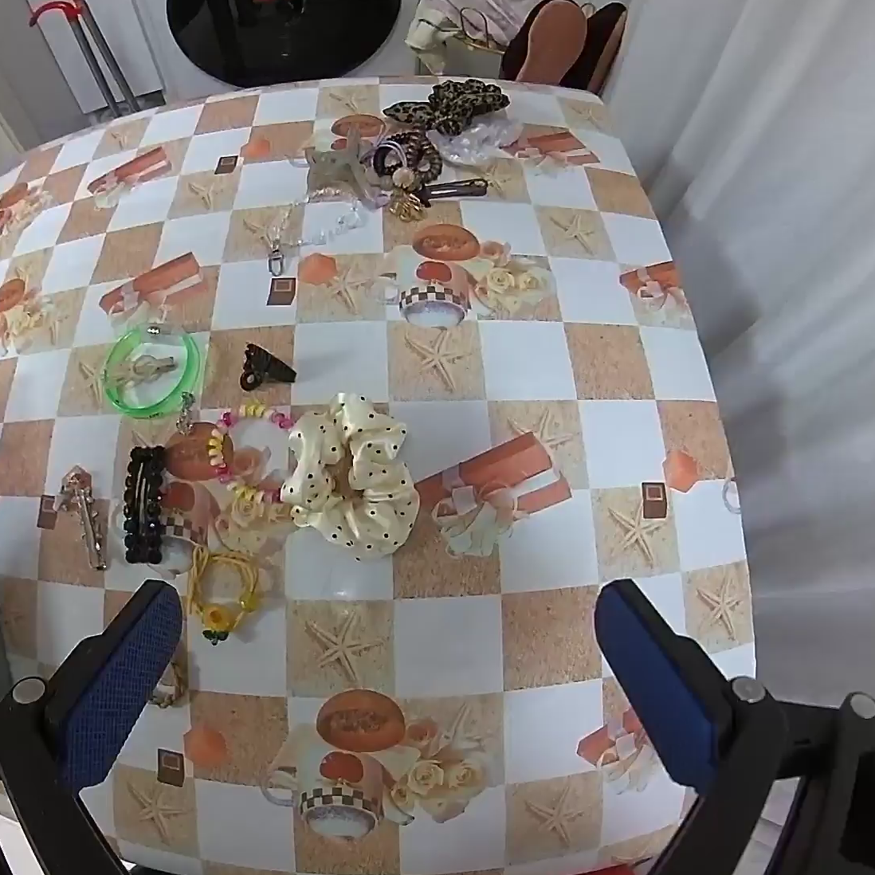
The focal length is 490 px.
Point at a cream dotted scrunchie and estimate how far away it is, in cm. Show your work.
Pixel: (370, 519)
Edge pixels: (290, 439), (417, 508)
Apparent size = sqrt((417 - 290)^2 + (508 - 439)^2) = 145 px
True size: about 8.8 cm
Depth = focal length * true size / apparent size = 490 * 8.8 / 145 = 29.7 cm
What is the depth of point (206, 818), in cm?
24.0
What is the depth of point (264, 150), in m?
0.41
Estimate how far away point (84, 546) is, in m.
0.30
